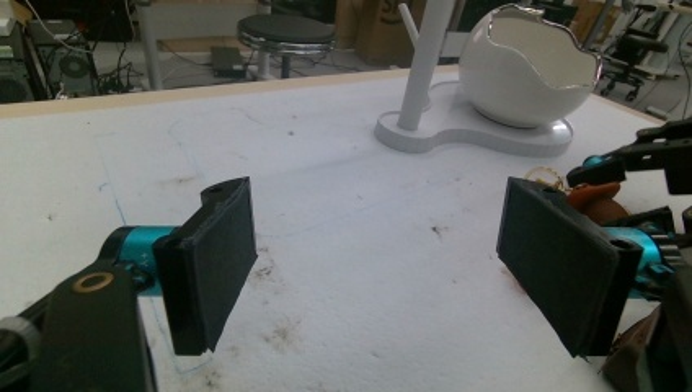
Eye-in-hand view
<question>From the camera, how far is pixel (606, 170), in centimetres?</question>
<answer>28.1 centimetres</answer>
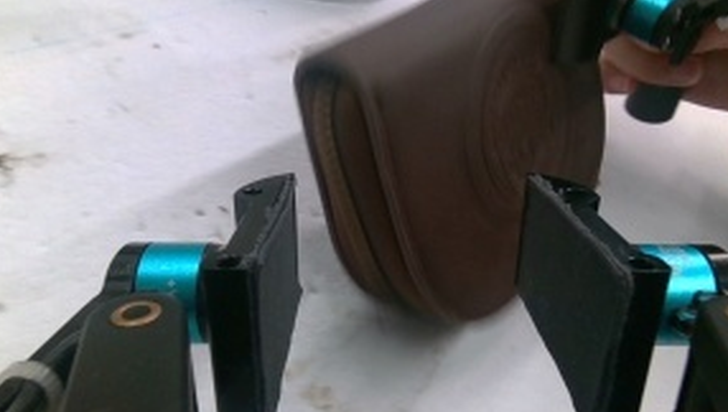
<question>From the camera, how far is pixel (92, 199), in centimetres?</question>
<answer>14.7 centimetres</answer>
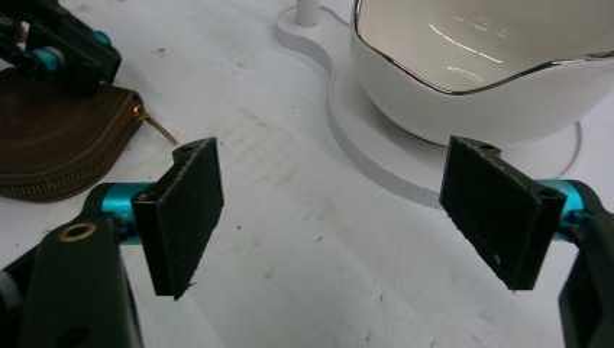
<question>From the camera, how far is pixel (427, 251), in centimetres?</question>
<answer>16.6 centimetres</answer>
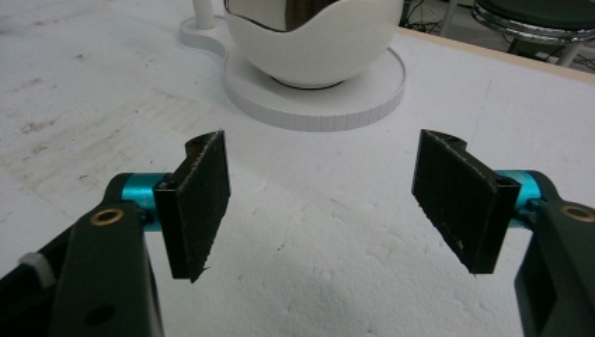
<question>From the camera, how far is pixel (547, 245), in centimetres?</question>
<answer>6.3 centimetres</answer>
